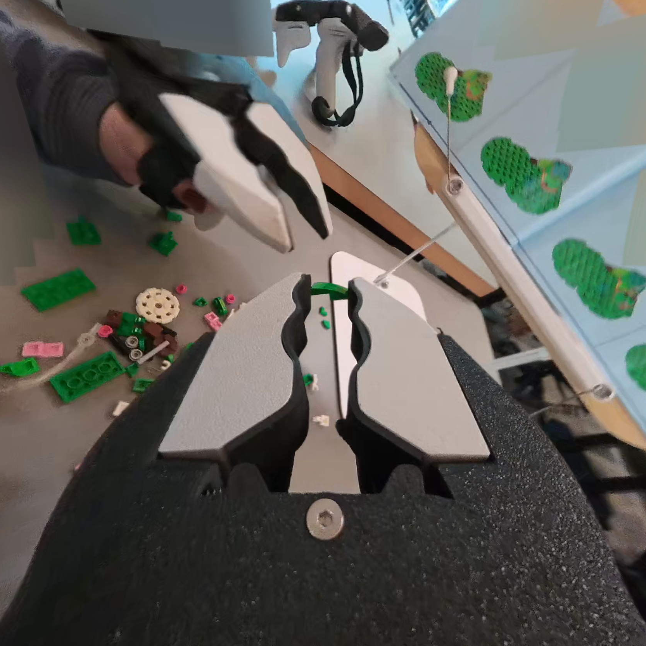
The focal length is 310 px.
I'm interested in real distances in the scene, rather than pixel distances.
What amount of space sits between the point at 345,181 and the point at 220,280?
0.768ft

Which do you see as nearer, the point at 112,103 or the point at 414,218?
the point at 112,103

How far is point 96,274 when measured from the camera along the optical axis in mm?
216

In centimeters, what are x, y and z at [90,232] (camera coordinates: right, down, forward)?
(-16.0, -6.4, 21.5)

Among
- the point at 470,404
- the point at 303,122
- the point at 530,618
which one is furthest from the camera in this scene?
the point at 303,122

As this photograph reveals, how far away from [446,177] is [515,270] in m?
0.09

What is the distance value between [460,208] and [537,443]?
0.22m

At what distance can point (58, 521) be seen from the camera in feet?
0.18

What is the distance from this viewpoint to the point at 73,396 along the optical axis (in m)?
0.18

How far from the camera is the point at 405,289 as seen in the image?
0.44 metres

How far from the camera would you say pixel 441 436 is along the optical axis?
67 millimetres

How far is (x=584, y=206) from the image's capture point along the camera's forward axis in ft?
0.72

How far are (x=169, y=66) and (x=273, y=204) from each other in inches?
3.36

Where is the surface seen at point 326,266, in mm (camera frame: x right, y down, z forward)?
(5, -69, 367)

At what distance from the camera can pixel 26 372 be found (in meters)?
0.17

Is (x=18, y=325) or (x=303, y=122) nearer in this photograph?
(x=18, y=325)

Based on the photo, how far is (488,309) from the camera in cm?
249.1

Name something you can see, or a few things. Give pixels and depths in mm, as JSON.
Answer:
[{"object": "instruction booklet", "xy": [540, 181], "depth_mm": 219}, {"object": "grey table", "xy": [56, 455], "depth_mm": 171}, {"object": "white stand", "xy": [340, 334], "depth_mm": 329}]
